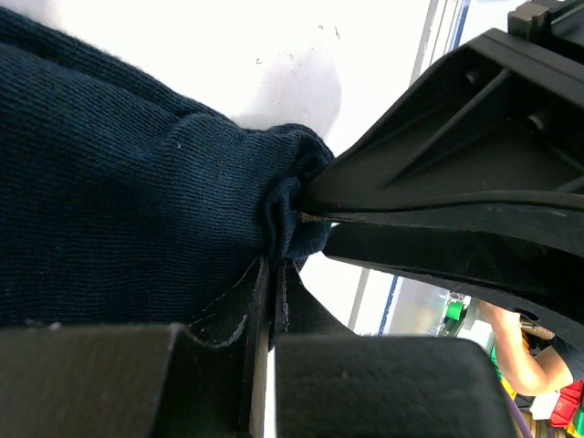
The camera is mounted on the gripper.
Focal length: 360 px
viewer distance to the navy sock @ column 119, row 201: 86 millimetres
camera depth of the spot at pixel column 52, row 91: 68 millimetres
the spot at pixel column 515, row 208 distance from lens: 85 millimetres
